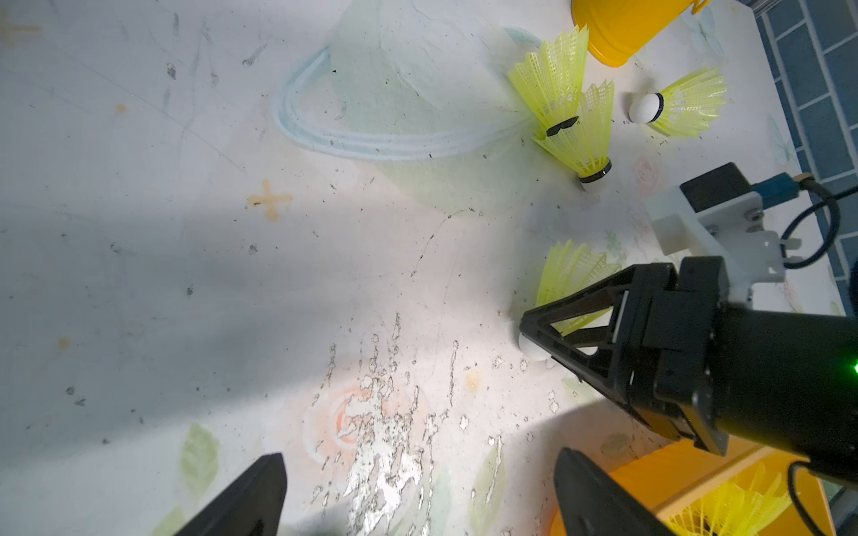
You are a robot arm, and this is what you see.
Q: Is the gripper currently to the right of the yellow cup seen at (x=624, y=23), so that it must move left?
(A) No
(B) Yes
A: A
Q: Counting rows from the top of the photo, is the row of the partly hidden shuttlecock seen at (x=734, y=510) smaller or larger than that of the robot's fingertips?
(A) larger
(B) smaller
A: A
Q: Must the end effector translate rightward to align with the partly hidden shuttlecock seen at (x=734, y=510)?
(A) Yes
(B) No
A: A
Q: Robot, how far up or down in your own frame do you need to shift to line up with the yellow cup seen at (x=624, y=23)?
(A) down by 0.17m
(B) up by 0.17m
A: B
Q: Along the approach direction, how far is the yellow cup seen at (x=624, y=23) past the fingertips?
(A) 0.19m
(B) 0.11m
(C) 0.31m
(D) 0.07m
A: C
